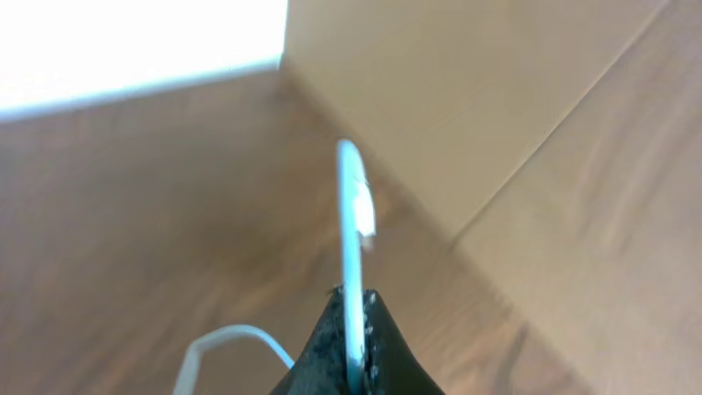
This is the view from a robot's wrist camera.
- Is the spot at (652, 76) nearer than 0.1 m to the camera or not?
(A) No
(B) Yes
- (A) No
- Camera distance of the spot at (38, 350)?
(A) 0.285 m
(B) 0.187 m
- (A) 0.285 m
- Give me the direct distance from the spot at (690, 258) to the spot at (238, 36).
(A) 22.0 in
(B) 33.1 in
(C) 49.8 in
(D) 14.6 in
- (A) 22.0 in
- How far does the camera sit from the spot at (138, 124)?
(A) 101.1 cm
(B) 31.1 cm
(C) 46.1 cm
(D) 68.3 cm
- (C) 46.1 cm
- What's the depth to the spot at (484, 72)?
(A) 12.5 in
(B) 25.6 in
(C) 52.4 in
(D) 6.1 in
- (A) 12.5 in
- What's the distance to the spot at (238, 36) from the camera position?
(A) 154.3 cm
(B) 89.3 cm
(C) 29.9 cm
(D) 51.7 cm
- (D) 51.7 cm
